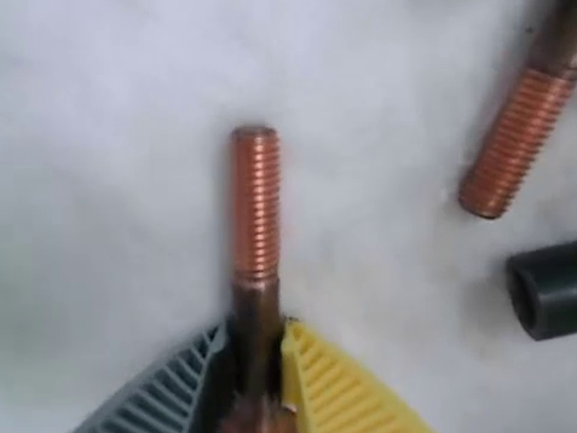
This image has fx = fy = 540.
depth from camera for the copper threaded bolt at column 257, row 231
Tell me briefly.
Maybe 116 millimeters.

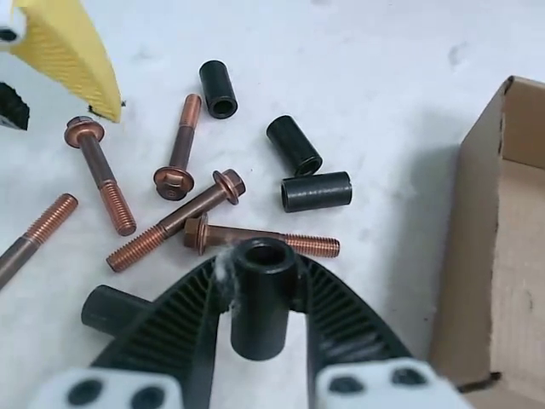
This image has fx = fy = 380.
depth from camera for the sleeve at column 260, row 298
Tell me briefly.
Maybe 118 millimeters.

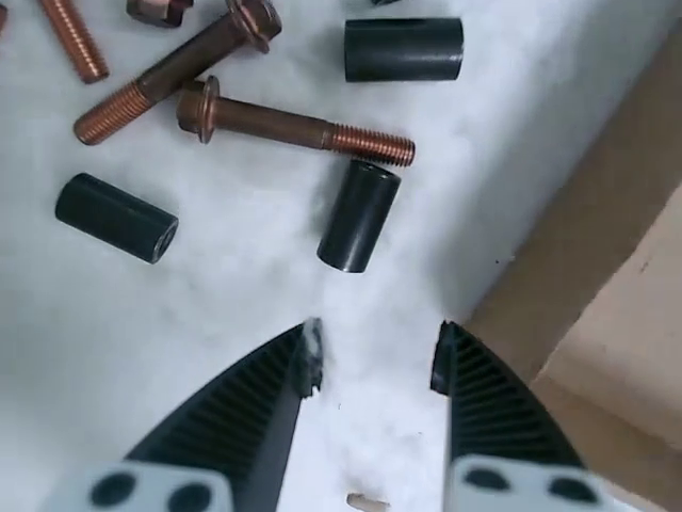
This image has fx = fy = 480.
depth from camera for the box wall at column 597, row 256
Tell me briefly.
Maybe 124 millimeters.

